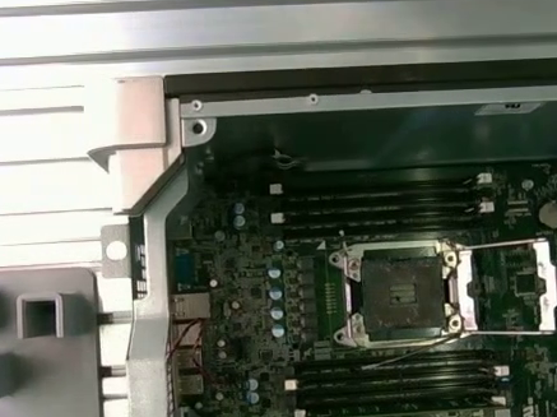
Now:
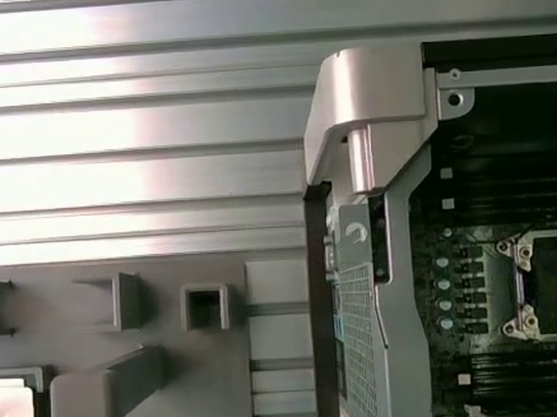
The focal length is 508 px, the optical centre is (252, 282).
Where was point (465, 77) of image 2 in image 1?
[207, 107]
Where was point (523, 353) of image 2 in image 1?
[352, 360]
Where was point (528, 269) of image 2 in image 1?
[358, 280]
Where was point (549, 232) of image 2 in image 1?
[377, 245]
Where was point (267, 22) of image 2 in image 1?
[119, 39]
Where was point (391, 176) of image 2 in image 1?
[138, 198]
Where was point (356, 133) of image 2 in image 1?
[111, 158]
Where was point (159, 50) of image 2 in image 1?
[14, 64]
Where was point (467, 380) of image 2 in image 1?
[293, 386]
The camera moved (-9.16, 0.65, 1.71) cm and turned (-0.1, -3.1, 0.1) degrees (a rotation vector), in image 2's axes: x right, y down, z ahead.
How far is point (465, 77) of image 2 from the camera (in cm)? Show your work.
In image 1: (207, 107)
Lens distortion: small
Without the rotation = (207, 107) rotated by (0.1, 3.1, -0.1) degrees = (234, 107)
Disparity in x = 234 - 465 = -231 px
Pixels from centre = 234 - 252 = -18 px
Depth = (focal length · move right - pixels from centre · move ahead) / disparity = (508 · (-9.16) - (-18) · 1.71) / (-231) = (-4653.28 - (-30.78)) / (-231) = -4622.5 / (-231) = 20.0 cm
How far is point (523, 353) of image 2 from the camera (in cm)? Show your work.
In image 1: (352, 360)
Lens distortion: small
Without the rotation = (352, 360) rotated by (0.1, 3.1, -0.1) degrees = (381, 360)
Disparity in x = 381 - 523 = -142 px
Pixels from centre = 381 - 252 = 129 px
Depth = (focal length · move right - pixels from centre · move ahead) / disparity = (508 · (-9.16) - 129 · 1.71) / (-142) = (-4653.28 - 220.59) / (-142) = -4873.87 / (-142) = 34.3 cm
